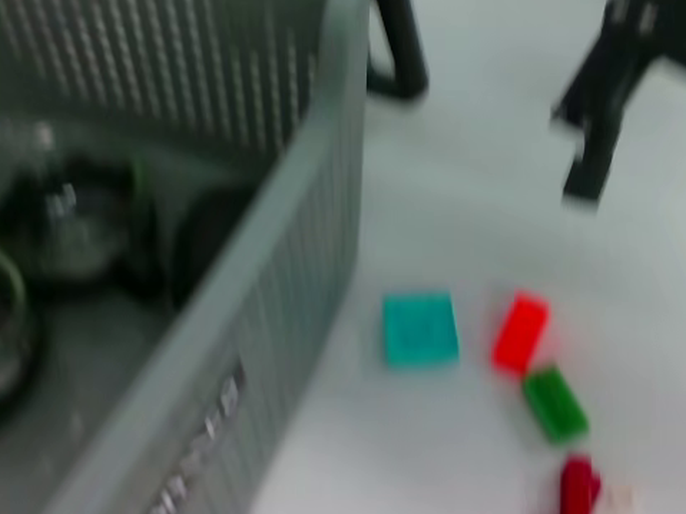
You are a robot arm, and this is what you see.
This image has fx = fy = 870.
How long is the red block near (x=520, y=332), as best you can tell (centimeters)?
3.4 centimeters
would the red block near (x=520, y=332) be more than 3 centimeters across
no
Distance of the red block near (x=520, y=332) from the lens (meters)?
0.382 meters
